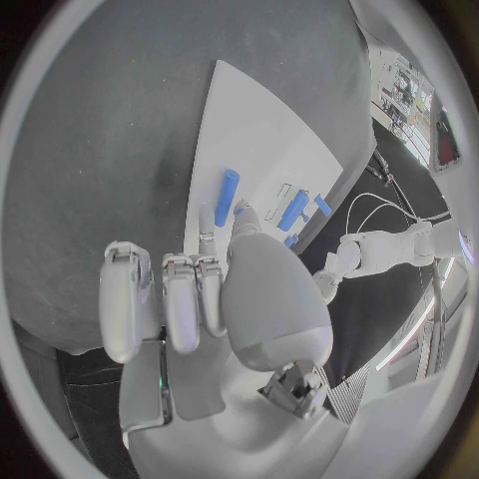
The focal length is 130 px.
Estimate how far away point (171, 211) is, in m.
0.13
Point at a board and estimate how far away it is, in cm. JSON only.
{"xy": [259, 130], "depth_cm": 11.2}
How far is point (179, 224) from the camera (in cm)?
14.3
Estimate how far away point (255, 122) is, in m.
0.10
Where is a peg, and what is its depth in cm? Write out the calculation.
Location: (227, 197)
Edge pixels: (217, 226), (233, 171)
Apparent size = √((233 − 217)² + (226 − 171)²) = 57 px
Actual size ≈ 5.7 cm
Distance = focal length × actual size / apparent size = 130 × 5.7 / 57 = 13.0 cm
